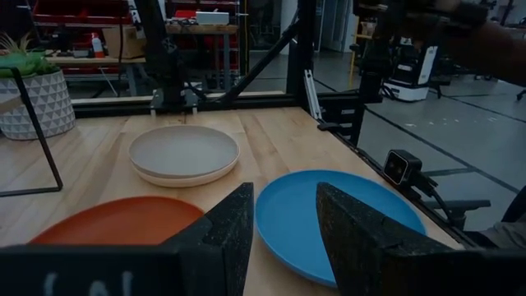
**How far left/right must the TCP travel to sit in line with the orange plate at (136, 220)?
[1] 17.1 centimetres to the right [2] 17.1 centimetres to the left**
2

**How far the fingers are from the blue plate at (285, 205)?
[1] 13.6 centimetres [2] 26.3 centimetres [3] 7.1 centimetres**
2

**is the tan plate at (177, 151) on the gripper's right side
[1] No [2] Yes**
1

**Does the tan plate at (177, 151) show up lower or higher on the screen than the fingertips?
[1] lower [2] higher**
2

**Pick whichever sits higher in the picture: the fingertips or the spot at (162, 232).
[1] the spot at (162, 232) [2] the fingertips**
2

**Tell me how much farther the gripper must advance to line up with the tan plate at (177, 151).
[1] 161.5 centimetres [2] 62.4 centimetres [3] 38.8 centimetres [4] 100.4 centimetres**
3

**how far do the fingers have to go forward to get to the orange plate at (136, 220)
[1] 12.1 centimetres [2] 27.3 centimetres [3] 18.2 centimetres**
3

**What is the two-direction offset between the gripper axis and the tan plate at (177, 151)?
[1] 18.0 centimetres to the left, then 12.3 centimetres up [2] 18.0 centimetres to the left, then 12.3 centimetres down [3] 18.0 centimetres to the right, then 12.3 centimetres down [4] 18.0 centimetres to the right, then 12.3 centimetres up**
2

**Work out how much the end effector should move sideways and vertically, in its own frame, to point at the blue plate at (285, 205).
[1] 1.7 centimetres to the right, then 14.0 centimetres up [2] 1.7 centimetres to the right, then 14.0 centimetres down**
2

